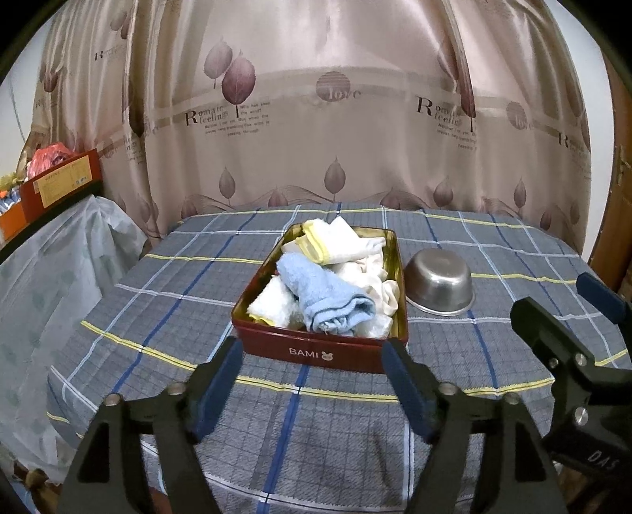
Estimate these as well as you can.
[INFO] est. distance the worktop at pixel (166, 277) to the red tin at pixel (316, 352): 32 cm
[INFO] distance from camera to the red tin at pixel (316, 352): 23 cm
[INFO] depth of the surface at (498, 344): 22 cm
[INFO] shallower of the blue towel at pixel (328, 297) and the worktop at pixel (166, 277): The blue towel
[INFO] farther from lens, the surface at (145, 129) or the surface at (314, 259): The surface at (145, 129)
[INFO] depth at the surface at (444, 157): 47 cm
